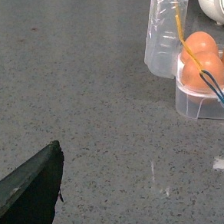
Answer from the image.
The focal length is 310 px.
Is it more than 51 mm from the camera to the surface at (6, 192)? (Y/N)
Y
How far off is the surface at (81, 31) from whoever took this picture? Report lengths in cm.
About 49.1 cm.
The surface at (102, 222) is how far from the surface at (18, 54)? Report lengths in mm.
It comes to 288 mm.
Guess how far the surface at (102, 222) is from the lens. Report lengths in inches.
Its depth is about 8.6 in.
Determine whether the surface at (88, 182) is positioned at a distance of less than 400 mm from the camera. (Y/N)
Y
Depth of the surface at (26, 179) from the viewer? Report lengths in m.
0.084 m from the camera.
